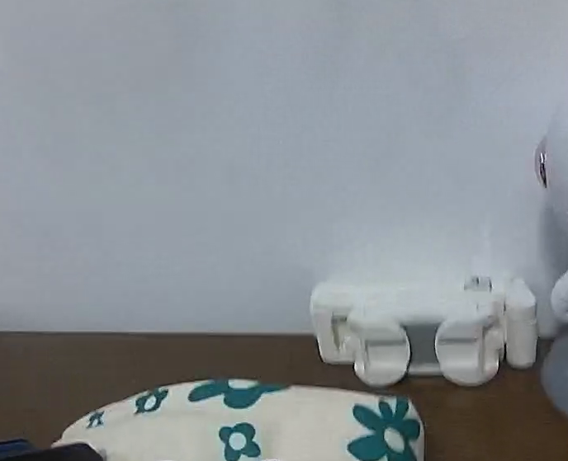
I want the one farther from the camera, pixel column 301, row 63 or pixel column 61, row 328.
pixel column 61, row 328
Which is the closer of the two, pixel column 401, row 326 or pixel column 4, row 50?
pixel column 401, row 326
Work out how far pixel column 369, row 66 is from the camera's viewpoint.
247 millimetres
